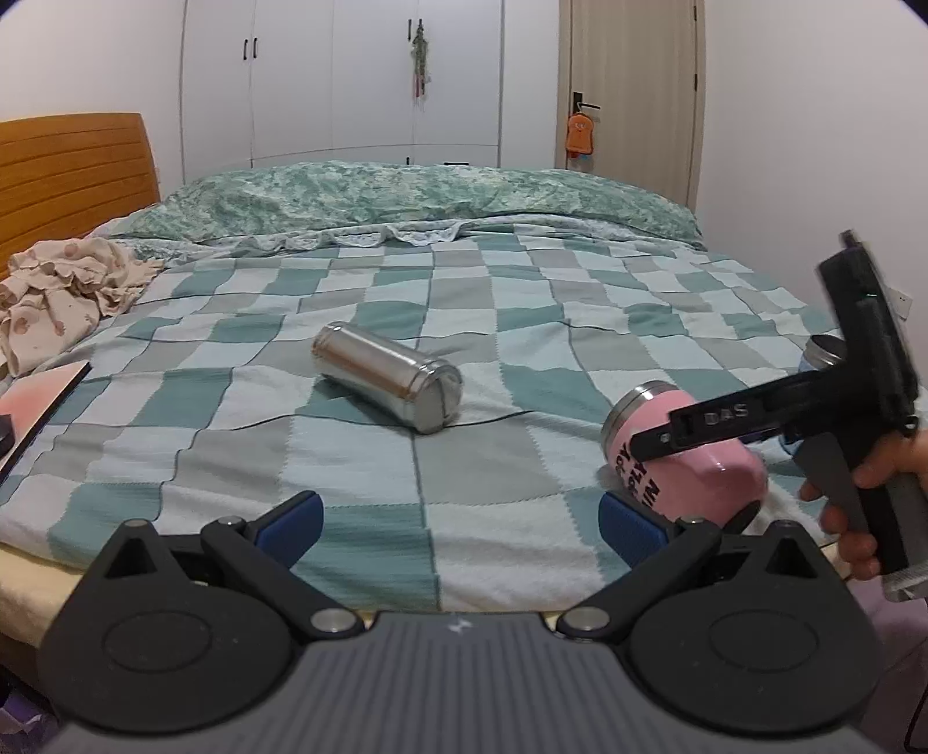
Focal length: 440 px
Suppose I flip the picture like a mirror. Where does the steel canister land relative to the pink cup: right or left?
right
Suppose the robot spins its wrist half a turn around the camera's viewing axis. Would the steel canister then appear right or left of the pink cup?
right
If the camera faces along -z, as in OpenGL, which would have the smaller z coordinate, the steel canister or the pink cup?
the steel canister
